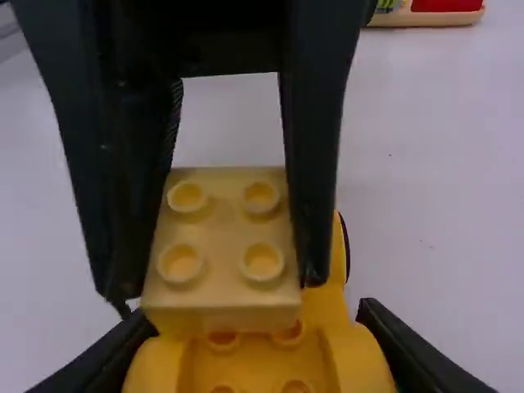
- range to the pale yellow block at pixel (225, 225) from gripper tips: 38 millimetres.
